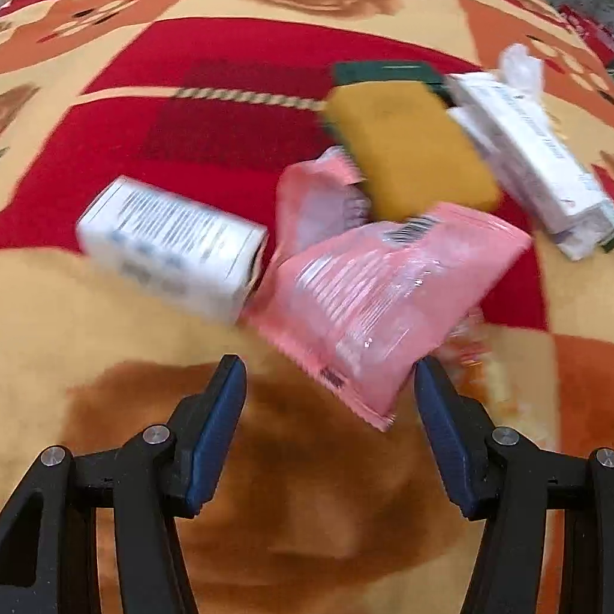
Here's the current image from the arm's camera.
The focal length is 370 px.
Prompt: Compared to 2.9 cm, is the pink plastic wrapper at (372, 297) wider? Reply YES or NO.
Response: YES

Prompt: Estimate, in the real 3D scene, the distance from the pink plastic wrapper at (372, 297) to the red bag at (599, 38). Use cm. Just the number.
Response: 231.8

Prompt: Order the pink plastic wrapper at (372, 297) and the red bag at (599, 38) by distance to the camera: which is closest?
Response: pink plastic wrapper

